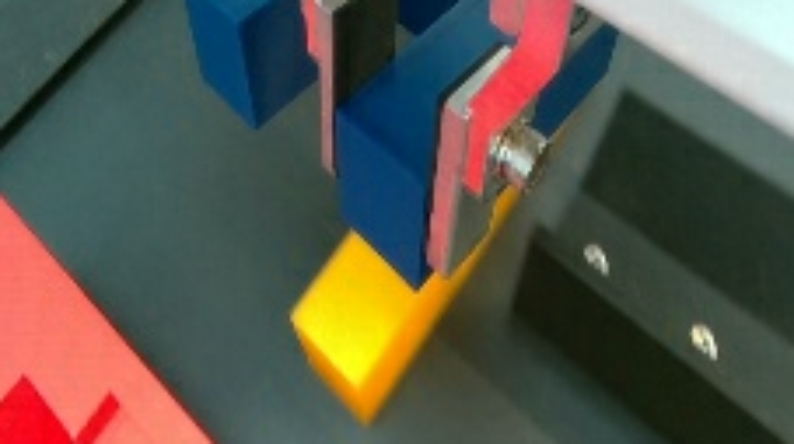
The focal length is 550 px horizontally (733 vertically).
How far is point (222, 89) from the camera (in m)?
0.184
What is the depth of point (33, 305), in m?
0.212
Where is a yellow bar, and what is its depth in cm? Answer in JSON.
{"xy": [362, 326], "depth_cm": 21.6}
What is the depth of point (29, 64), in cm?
31.2
